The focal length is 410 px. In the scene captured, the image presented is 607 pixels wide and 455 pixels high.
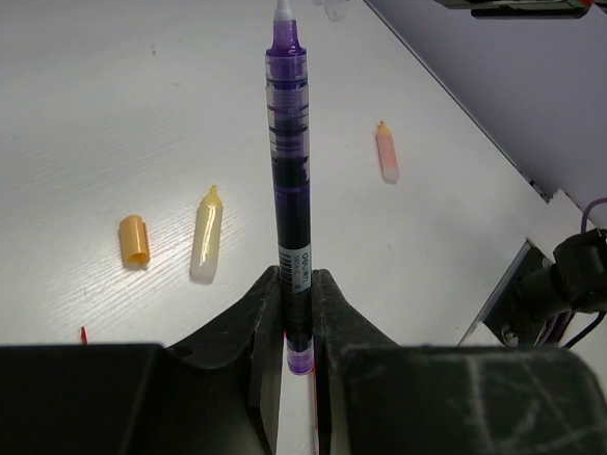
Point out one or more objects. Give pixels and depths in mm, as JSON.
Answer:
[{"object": "purple pen", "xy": [290, 163], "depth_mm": 102}]

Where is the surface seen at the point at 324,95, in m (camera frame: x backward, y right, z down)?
(-0.589, 0.031, -0.192)

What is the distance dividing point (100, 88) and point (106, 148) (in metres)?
0.077

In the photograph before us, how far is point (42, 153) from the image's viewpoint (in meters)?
0.382

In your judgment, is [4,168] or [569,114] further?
[569,114]

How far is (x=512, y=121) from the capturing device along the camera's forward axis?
745 mm

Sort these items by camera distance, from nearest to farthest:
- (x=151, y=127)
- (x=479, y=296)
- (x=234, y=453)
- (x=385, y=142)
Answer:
(x=234, y=453), (x=151, y=127), (x=479, y=296), (x=385, y=142)

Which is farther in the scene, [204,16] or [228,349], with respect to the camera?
[204,16]

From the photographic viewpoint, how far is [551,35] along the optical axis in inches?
25.47

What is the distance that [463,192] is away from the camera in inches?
24.53

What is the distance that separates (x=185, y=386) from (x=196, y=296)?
349 mm

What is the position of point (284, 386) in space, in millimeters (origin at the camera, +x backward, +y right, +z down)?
(-377, -18, 149)

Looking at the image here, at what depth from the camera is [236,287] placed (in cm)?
40.1

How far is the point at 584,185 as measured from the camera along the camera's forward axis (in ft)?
2.340

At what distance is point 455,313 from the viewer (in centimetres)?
50.8

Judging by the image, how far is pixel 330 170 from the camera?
20.67 inches

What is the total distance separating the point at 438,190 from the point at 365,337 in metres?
0.557
